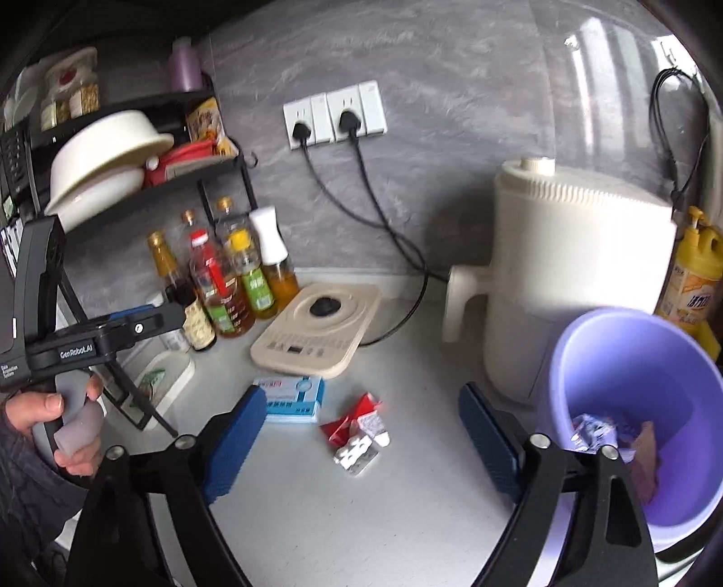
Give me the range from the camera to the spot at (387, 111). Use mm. It's 344 mm away.
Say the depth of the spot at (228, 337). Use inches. That's 20 in.
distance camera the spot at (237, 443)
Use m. I'd say 0.08 m.
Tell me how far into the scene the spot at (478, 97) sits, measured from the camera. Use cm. Somewhere near 28 cm.
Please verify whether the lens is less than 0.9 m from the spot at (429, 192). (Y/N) Y
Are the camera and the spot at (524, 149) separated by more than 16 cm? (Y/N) Y
